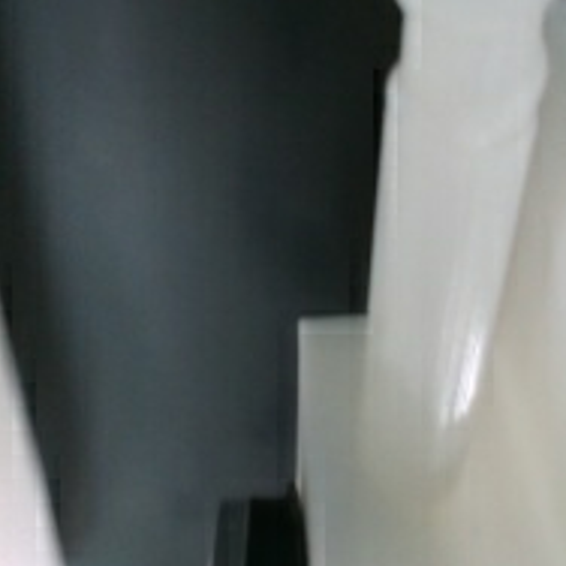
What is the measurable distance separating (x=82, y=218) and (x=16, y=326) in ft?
0.089

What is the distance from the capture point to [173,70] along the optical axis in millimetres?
95

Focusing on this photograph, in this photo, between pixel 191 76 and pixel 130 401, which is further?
pixel 130 401

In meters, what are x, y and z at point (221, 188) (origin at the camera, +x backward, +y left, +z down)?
(-0.103, 0.013, -0.012)

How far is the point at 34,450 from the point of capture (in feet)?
0.434

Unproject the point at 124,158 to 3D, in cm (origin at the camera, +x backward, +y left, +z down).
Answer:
(-10.1, 3.4, -1.5)

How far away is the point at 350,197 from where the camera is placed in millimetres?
103

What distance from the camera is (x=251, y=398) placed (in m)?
0.120

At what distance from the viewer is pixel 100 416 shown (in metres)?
0.123

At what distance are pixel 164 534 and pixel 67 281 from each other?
1.97 inches

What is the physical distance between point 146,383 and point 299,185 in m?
0.049

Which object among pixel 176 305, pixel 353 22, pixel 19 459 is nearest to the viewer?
pixel 353 22

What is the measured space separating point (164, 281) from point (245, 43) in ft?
0.122

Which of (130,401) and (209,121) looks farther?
(130,401)

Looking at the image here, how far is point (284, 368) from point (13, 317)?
2.59 inches

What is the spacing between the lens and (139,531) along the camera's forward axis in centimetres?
13.5

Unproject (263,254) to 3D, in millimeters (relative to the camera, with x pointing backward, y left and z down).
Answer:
(-108, 4, -4)

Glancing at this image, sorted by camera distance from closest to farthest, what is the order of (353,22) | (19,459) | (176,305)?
(353,22)
(176,305)
(19,459)

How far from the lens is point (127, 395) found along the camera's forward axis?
4.75 inches

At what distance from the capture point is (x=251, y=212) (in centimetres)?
10.5

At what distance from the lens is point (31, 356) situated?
0.387 ft

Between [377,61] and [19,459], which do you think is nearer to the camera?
[377,61]
